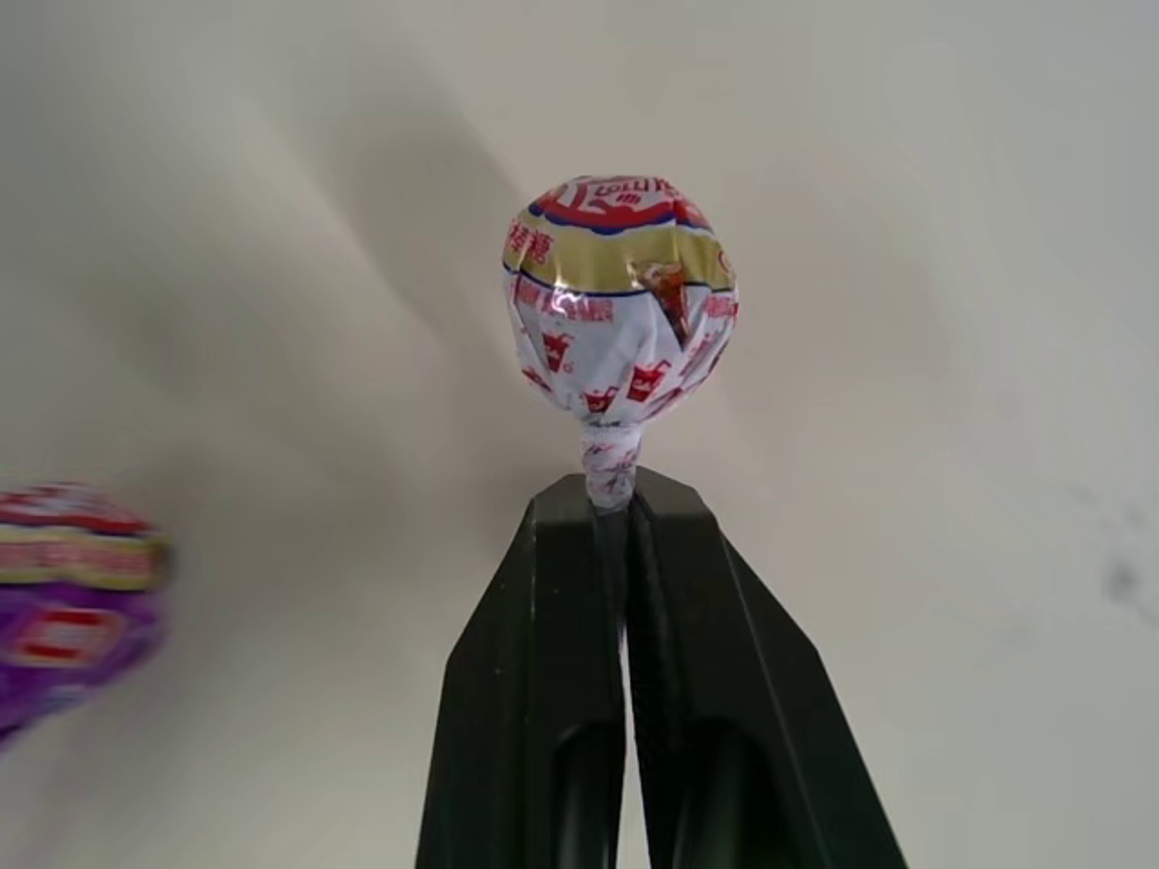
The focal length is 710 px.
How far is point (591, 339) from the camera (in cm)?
7.4
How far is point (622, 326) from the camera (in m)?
0.072
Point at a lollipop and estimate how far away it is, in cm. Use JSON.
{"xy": [622, 321], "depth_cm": 7.2}
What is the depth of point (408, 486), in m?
0.108
